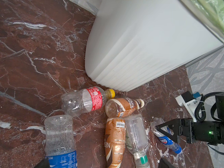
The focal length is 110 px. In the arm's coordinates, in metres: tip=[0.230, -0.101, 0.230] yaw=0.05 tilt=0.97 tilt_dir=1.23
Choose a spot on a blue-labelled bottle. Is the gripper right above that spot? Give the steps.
Blue-labelled bottle: at (61, 154)
Where the gripper would land: (63, 159)
Gap right in the image ≈ -0.005 m
Gap up in the image ≈ 0.007 m
Image right, in the arm's axes = (cos(yaw), sin(yaw)) = (cos(0.05), sin(0.05)) = (0.999, 0.050)
Image up, in the arm's axes = (-sin(yaw), cos(yaw)) = (-0.050, 0.999)
Move = gap right × image right + gap up × image up = -0.005 × (0.999, 0.050) + 0.007 × (-0.050, 0.999) = (-0.005, 0.007) m
Target = tip + move = (0.230, -0.101) + (-0.005, 0.007) = (0.225, -0.094) m
Distance to move = √((-0.005)² + 0.007²) = 0.009 m
Lined up (within 0.02 m)? 0.009 < 0.02, so yes
